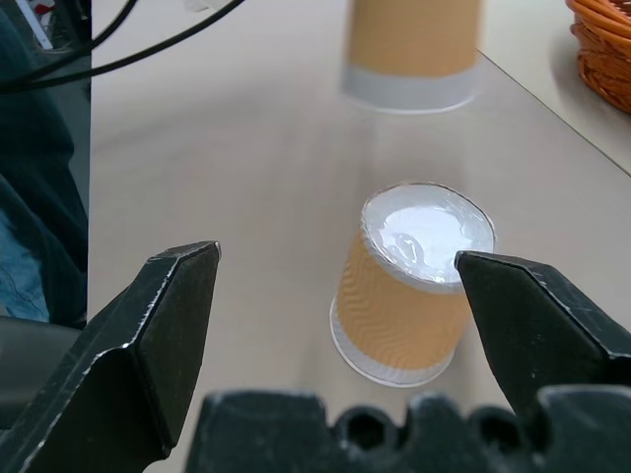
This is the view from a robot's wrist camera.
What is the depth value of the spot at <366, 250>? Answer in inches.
Depth: 6.3 inches.
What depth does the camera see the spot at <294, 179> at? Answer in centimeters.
About 28.7 centimeters from the camera.
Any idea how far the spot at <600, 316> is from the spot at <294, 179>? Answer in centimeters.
Best guess: 23.7 centimeters.
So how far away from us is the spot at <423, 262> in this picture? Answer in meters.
About 0.145 meters.
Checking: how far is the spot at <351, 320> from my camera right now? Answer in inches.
Its depth is about 7.4 inches.
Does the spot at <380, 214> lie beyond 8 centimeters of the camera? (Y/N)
Y
